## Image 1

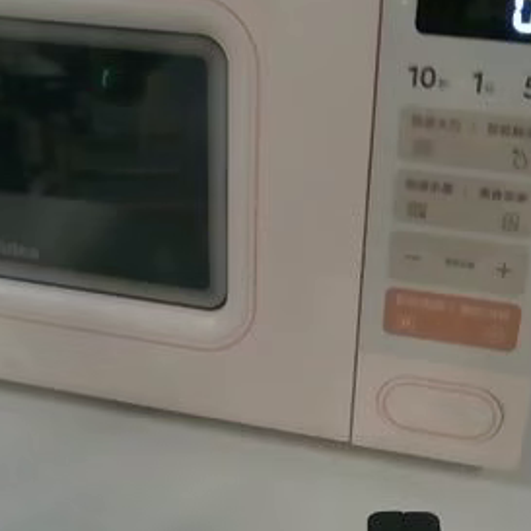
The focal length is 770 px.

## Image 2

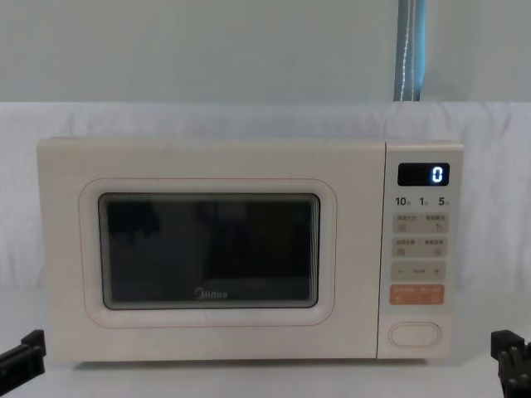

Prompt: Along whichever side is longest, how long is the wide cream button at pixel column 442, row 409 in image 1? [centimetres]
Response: 5.8

